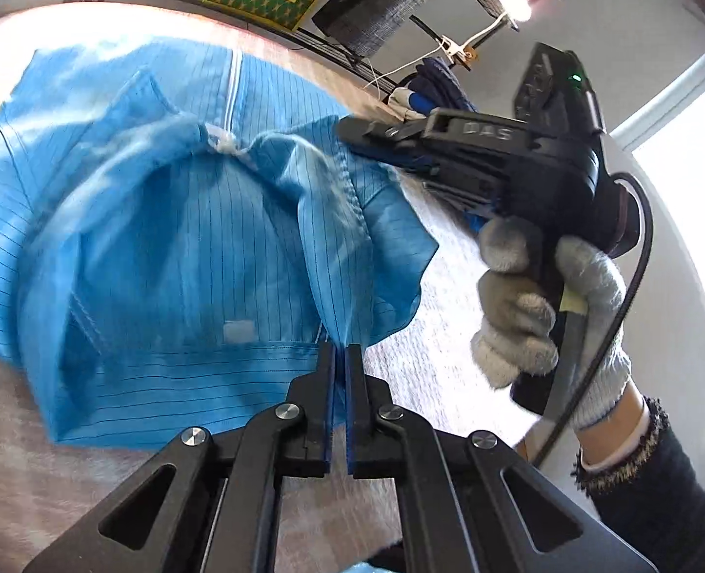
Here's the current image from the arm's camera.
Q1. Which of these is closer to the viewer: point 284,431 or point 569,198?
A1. Point 284,431.

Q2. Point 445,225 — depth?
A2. Approximately 17 in.

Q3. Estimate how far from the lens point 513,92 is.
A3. Approximately 44 in.

